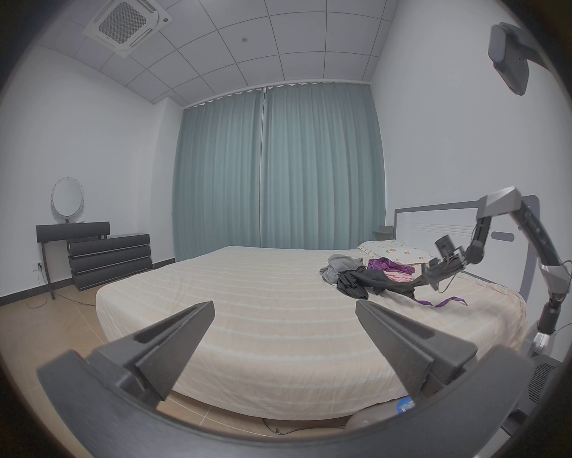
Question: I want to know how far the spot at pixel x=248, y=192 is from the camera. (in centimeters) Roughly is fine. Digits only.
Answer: 209

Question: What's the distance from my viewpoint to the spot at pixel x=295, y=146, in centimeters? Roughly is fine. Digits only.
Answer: 196

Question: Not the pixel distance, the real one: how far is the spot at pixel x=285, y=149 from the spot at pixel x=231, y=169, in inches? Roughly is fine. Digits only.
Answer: 33

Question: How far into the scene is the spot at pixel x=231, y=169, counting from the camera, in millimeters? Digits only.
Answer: 2105

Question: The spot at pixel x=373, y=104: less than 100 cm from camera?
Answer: no

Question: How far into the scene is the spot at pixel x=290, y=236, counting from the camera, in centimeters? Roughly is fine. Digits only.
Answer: 204

